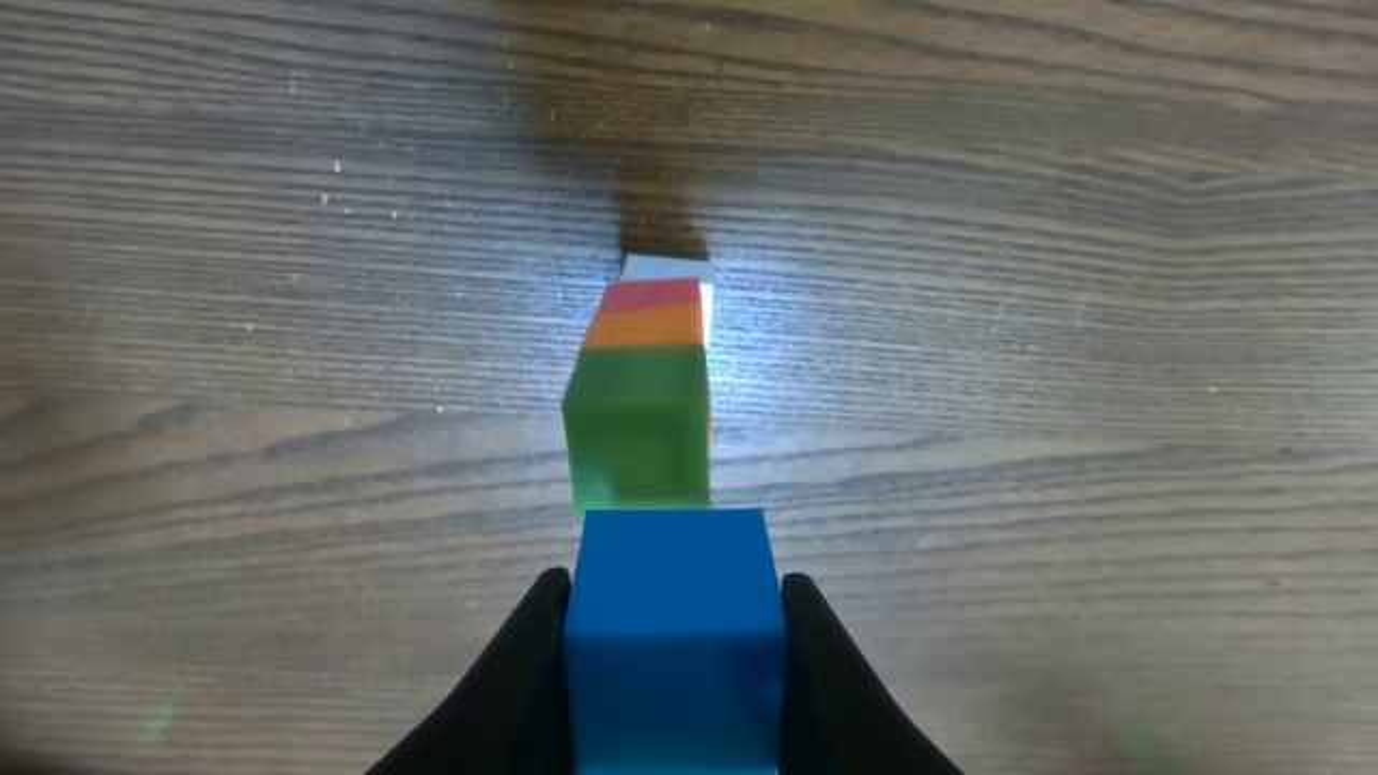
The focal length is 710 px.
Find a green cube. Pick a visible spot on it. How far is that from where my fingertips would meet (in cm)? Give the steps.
Where the fingertips would meet: pixel (688, 611), depth ≈ 9.9 cm
Green cube: pixel (638, 386), depth ≈ 13.3 cm
Ahead = object depth − fingertip depth = 13.3 − 9.9 = 3.4 cm
Right of the fingertips ≈ -0.9 cm
Down from the fingertips ≈ -3.2 cm
Straight-line distance = √(ahead² + right² + down²) = √(3.4² + (-0.9)² + (-3.2)²) = 4.8 cm
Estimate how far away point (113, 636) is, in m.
0.275
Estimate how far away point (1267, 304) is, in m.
0.225
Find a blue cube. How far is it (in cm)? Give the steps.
Location: (677, 612)
Opposite edges: (565, 642), (784, 642)
Size in pixels = 784 − 565 = 219 px
Real size ≈ 2.4 cm
Depth = focal length × real size / size in pixels = 710 × 2.4 / 219 = 7.8 cm
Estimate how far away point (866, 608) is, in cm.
27.4
